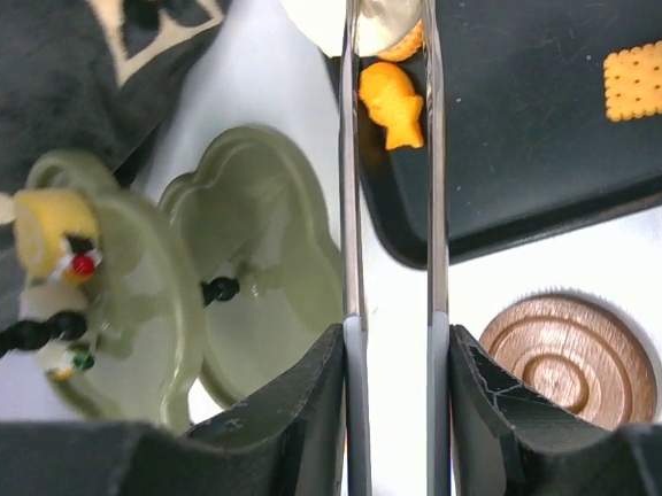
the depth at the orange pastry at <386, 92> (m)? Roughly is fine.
The depth is 0.32m.
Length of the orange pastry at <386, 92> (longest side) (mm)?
close to 61mm
